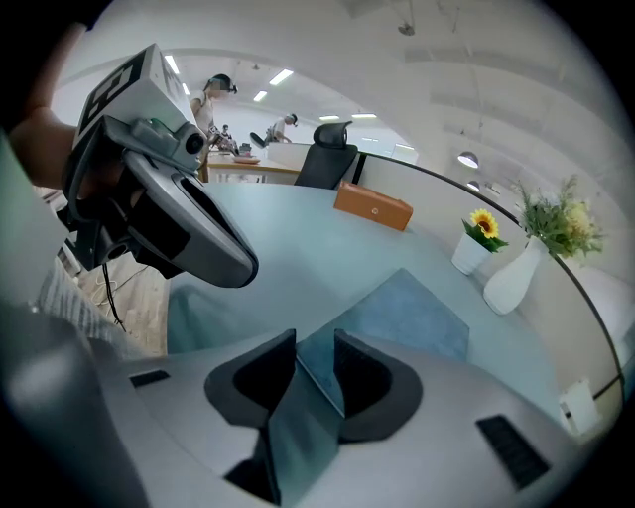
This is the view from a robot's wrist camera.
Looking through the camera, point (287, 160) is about 139.6 cm away.
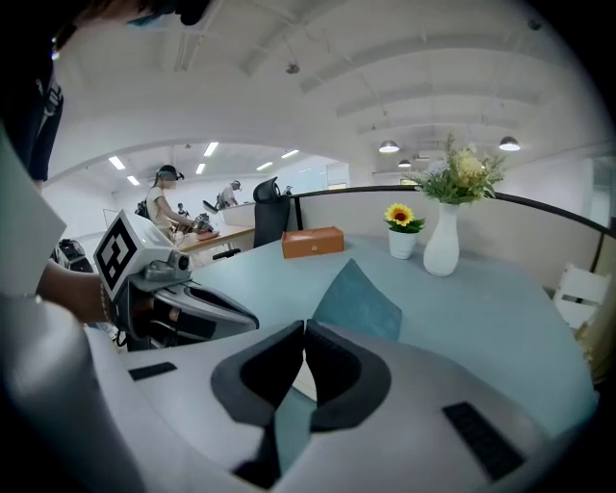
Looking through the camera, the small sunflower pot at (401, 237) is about 42.7 cm away.
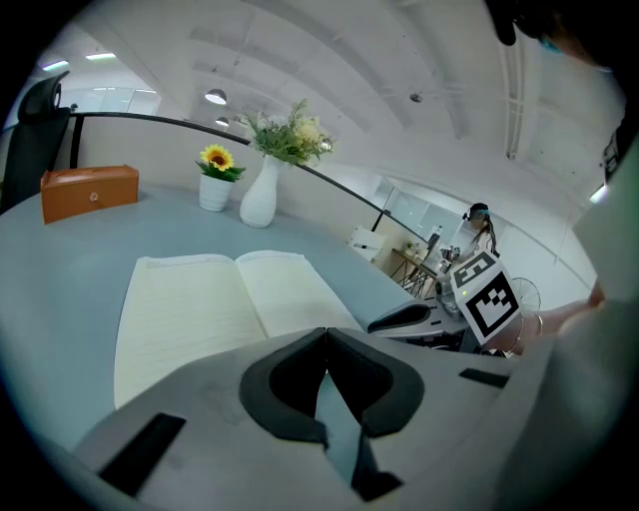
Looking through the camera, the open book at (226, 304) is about 14.9 cm away.
